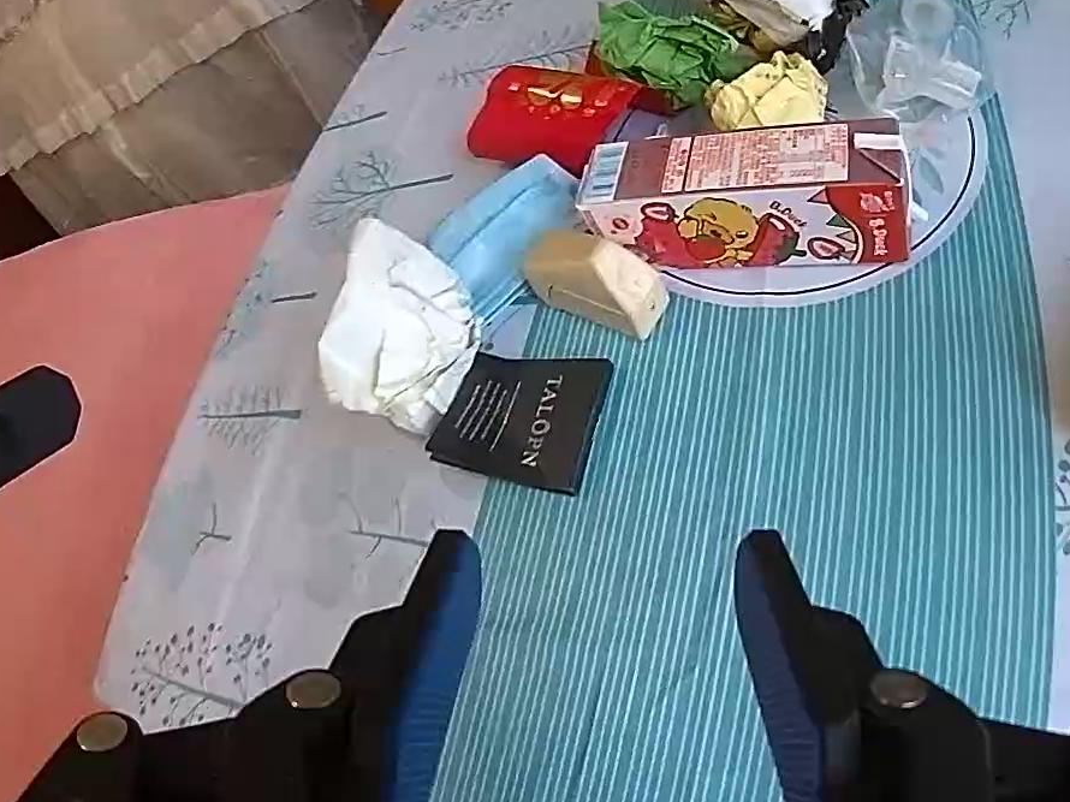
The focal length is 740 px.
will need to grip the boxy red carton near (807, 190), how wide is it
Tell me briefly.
Around 0.058 m, I'd say.
